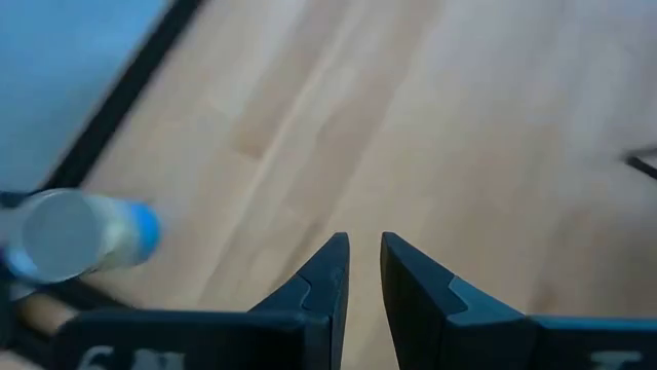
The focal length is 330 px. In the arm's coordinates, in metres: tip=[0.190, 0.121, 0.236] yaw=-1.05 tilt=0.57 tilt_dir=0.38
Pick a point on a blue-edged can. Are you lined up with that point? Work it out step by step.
Blue-edged can: at (80, 232)
Where the gripper would land: (321, 257)
Error right in the image ≈ -0.185 m
Error up in the image ≈ 0.016 m
Image right, in the arm's axes = (cos(yaw), sin(yaw)) = (cos(-1.05), sin(-1.05)) = (0.498, -0.867)
Image up, in the arm's axes = (-sin(yaw), cos(yaw)) = (0.867, 0.498)
Move = error right × image right + error up × image up = -0.185 × (0.498, -0.867) + 0.016 × (0.867, 0.498) = (-0.078, 0.168) m
Target = tip + move = (0.190, 0.121) + (-0.078, 0.168) = (0.112, 0.289) m
Distance to move = √((-0.078)² + 0.168²) = 0.185 m
Lined up (within 0.02 m)? 0.185 ≥ 0.02, so no
